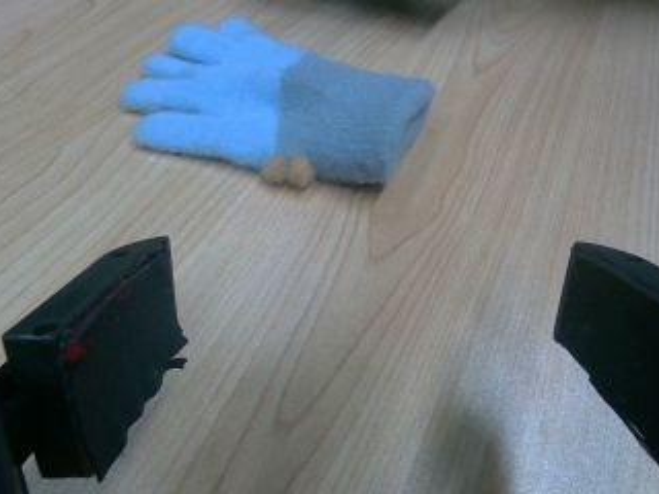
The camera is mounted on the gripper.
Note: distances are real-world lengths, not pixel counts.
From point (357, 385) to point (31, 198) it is 5.2 in.
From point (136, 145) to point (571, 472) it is 7.1 in.
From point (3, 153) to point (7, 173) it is 0.5 in.
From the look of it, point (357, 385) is 4.6 in from the camera.
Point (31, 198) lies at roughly 6.2 in from the camera.
